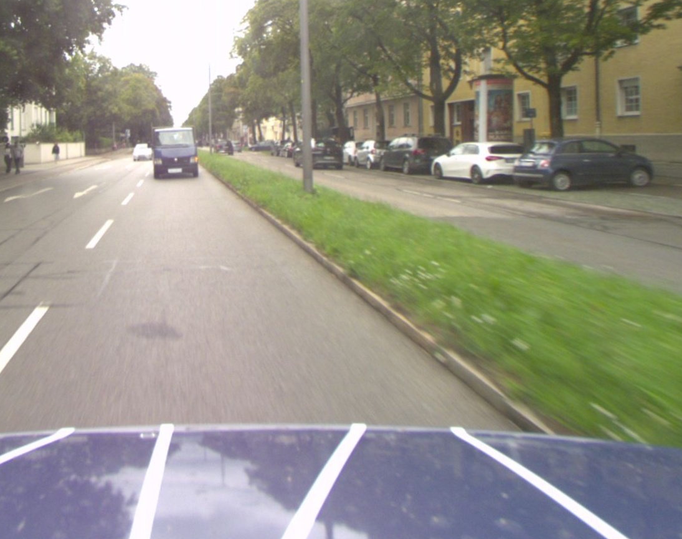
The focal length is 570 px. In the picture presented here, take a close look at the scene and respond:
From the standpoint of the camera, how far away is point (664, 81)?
1049 inches

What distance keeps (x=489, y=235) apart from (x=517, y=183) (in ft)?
30.8

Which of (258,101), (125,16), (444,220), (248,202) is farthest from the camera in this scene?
(258,101)

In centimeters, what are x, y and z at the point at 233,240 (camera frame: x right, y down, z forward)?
(-181, -43, 946)

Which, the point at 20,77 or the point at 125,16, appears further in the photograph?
the point at 20,77

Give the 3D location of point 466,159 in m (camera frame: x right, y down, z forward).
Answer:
(3.99, -3.81, 21.17)

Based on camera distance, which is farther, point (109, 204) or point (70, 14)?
point (70, 14)

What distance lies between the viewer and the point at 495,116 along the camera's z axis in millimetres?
24521

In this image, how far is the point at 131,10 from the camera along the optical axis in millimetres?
19308

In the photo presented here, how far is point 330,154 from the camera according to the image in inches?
1095

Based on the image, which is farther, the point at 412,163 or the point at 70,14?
the point at 412,163

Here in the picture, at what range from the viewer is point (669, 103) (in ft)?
87.4

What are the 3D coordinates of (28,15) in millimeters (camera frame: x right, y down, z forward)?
(-9815, -7869, 15248)

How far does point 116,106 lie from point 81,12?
177 ft

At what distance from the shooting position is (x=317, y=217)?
31.7 feet

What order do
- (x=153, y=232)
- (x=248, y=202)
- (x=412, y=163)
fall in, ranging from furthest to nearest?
(x=412, y=163) > (x=248, y=202) > (x=153, y=232)

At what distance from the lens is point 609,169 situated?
18399 millimetres

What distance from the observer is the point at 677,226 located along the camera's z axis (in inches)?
519

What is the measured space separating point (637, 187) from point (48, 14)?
59.5 ft

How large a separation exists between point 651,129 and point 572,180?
11.8 m

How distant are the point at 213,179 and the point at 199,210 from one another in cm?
945

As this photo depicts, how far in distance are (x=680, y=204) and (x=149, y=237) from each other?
1289cm

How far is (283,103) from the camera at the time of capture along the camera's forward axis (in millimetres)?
63764
